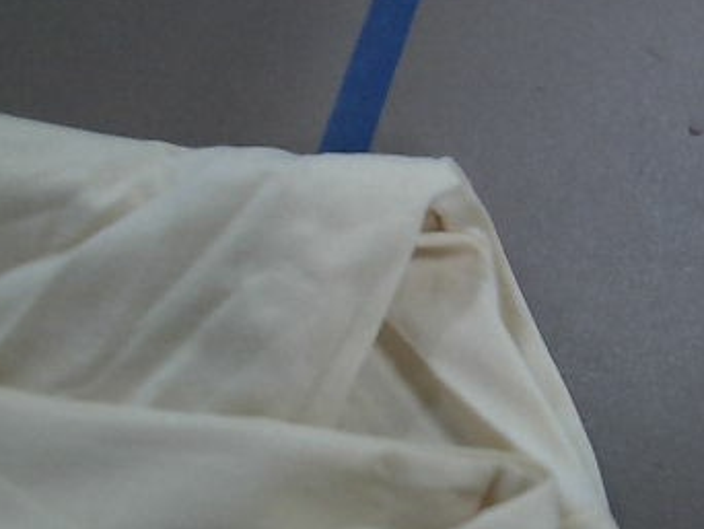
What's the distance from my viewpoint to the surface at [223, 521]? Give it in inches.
6.4
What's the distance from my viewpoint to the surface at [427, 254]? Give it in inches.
7.3
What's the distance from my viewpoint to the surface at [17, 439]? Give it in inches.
6.5
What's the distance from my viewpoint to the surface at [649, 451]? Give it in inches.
7.2
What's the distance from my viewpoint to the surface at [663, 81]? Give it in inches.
8.4
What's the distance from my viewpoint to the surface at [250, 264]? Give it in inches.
7.0
